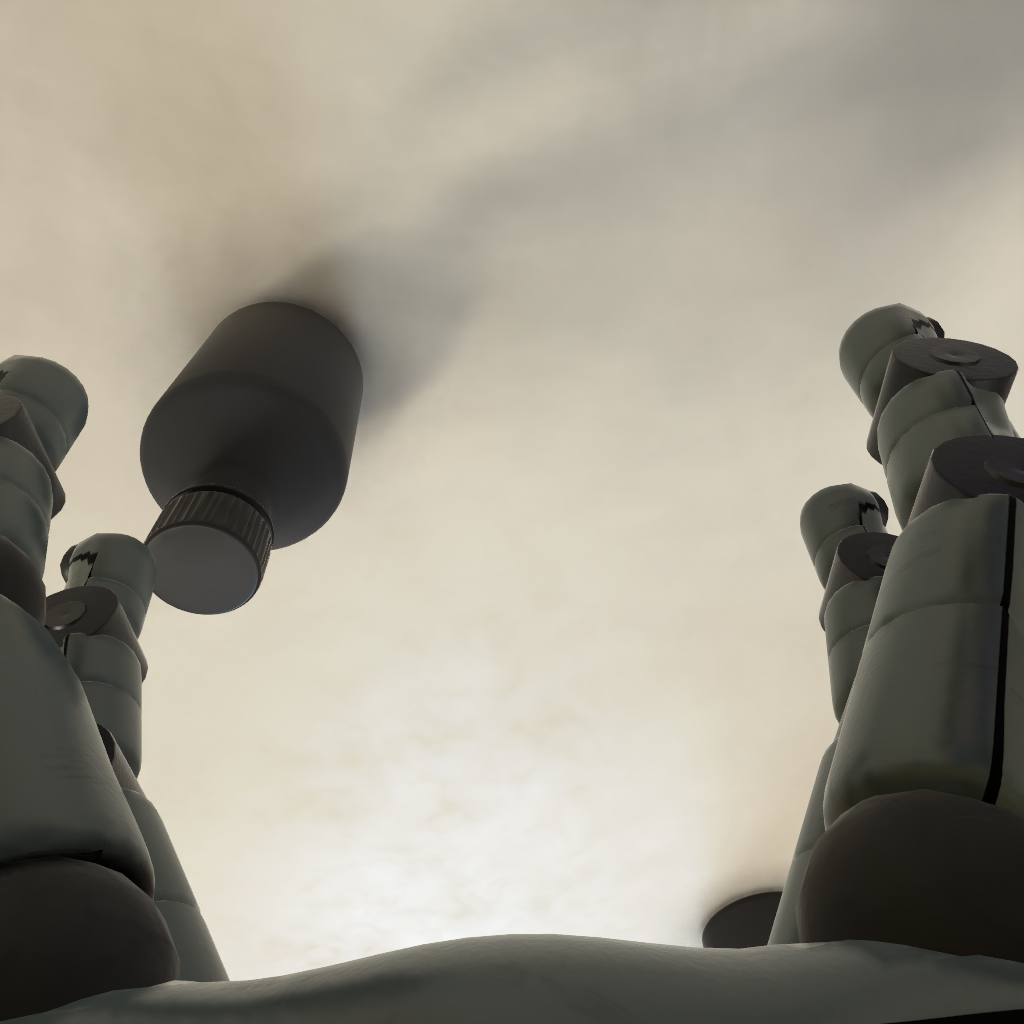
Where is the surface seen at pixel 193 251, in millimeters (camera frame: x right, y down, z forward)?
(-113, -93, 253)

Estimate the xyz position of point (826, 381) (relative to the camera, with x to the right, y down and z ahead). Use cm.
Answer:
(13.6, -5.6, 30.8)

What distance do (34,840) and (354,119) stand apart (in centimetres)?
24.5

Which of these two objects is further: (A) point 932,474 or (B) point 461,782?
(B) point 461,782

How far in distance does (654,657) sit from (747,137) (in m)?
0.25

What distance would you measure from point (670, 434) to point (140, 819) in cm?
26.2

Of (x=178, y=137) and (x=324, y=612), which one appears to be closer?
(x=178, y=137)

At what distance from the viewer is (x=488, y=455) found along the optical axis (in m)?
0.31

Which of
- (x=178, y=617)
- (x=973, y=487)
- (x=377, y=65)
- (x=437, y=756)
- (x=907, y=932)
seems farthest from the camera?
(x=437, y=756)

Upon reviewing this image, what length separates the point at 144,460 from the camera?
20.4 centimetres

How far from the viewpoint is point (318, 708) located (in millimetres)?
376

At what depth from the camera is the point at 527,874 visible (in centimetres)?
47.8

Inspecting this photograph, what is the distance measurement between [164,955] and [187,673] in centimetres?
34.2

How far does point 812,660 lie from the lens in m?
0.40

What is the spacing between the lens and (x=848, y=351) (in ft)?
0.40

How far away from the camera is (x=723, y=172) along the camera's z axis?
25.8 centimetres

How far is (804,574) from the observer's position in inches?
14.34

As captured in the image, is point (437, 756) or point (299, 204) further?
point (437, 756)

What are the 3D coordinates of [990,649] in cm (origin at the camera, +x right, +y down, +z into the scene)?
(3.6, 1.0, 5.4)

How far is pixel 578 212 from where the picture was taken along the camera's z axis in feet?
0.85

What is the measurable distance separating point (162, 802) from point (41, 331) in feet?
0.89

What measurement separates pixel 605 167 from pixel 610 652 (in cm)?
23.4

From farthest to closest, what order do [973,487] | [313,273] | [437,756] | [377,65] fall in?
1. [437,756]
2. [313,273]
3. [377,65]
4. [973,487]
